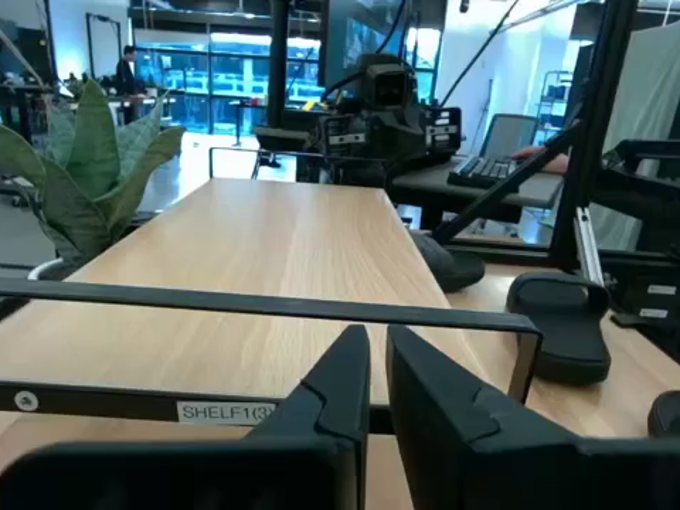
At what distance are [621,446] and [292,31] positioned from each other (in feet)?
4.39

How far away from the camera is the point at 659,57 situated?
3.02 m

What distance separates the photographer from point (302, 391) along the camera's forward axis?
0.232 ft

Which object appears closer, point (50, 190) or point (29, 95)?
point (50, 190)

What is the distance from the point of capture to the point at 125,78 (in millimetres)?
4182

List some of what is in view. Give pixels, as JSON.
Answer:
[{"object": "top board", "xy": [380, 383]}]

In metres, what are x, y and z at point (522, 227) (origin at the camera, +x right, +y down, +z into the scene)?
(0.401, -0.061, 1.016)

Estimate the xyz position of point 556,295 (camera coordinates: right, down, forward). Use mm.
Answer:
(265, 50, 564)

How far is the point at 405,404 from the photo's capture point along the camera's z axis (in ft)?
0.28

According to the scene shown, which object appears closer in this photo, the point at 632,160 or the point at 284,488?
the point at 284,488

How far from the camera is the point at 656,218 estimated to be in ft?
2.65

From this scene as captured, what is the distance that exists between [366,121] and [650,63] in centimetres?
342.1

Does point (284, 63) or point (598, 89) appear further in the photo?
point (284, 63)

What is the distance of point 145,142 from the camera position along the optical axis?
425 millimetres

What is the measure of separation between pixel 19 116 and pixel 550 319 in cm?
419.5

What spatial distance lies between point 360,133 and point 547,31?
4.81m

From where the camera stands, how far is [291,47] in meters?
1.23

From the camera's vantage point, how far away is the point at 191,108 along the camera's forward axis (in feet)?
14.10
